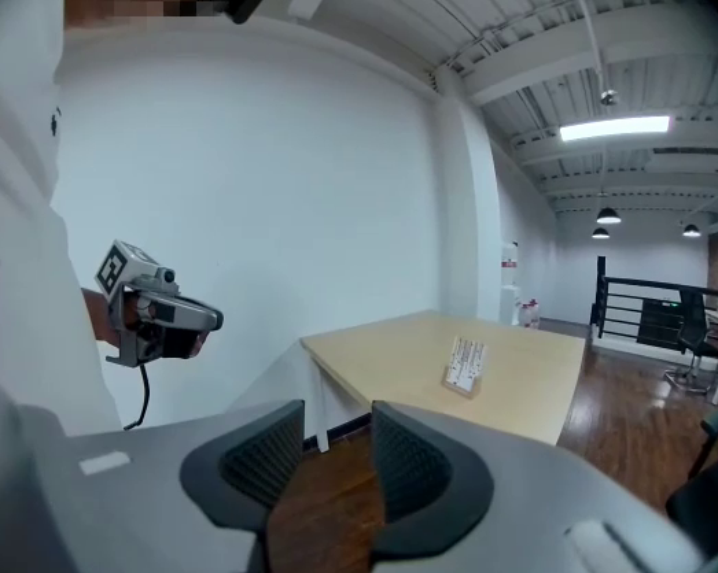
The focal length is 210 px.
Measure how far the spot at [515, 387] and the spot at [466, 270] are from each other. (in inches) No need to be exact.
It's about 48 in.

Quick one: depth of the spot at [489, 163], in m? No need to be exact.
Approximately 1.62 m.

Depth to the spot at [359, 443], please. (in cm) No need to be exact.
The spot at [359, 443] sits about 116 cm away.

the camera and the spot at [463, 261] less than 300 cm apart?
yep

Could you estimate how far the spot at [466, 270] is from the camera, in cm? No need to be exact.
Approximately 156 cm.

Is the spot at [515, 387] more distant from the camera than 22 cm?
yep

